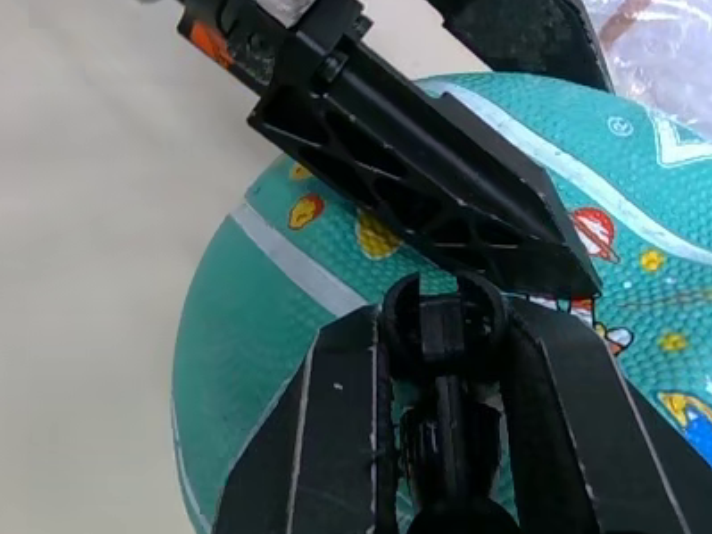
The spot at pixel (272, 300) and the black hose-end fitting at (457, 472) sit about 0.060 m from each other.
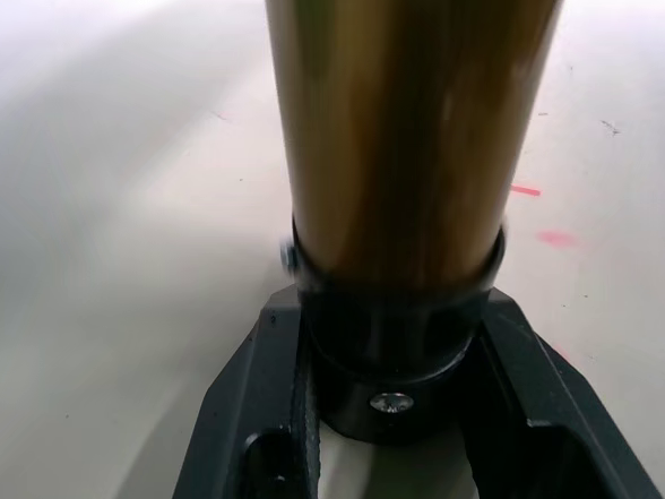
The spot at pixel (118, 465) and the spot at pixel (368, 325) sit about 0.058 m from each other.
